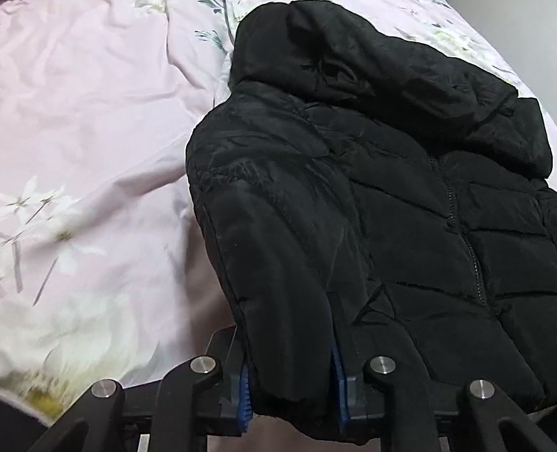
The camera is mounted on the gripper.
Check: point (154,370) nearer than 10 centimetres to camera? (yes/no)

no

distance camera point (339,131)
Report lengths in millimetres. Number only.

310

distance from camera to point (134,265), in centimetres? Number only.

21.5

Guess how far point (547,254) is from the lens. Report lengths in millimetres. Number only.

269

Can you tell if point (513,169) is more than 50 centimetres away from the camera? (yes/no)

no

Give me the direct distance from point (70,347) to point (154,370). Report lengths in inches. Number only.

2.2

